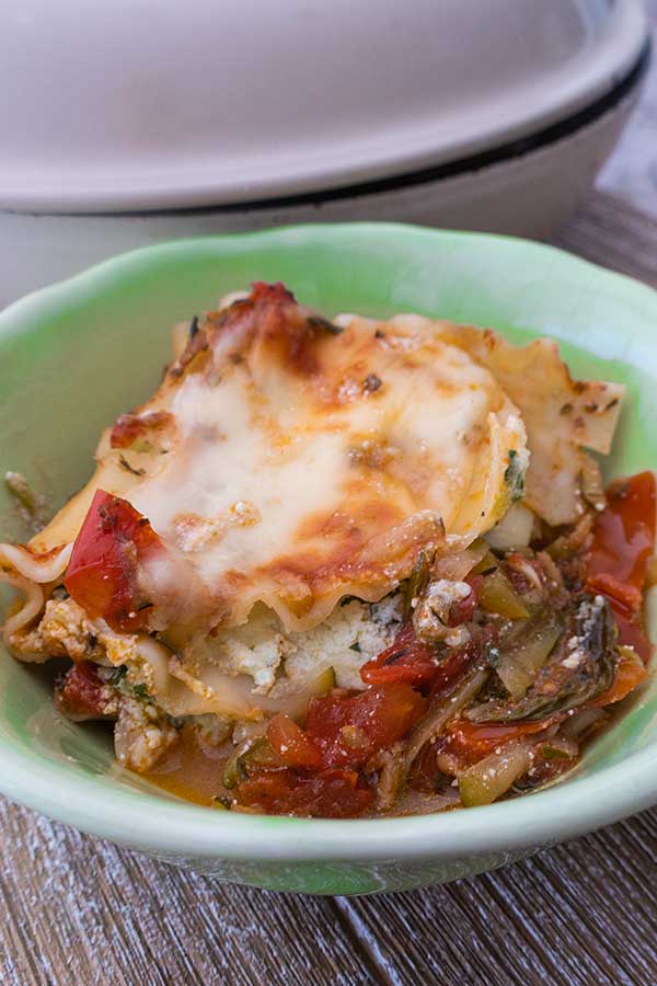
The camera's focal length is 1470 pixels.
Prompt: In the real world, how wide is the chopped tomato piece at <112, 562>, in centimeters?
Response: 1.7cm

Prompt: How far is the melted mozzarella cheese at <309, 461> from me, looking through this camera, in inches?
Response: 11.5in

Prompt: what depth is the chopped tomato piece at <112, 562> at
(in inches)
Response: 10.4in

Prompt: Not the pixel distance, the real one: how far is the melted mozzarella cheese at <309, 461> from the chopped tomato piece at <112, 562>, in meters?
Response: 0.049m

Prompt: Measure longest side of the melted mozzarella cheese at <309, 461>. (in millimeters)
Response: 99mm

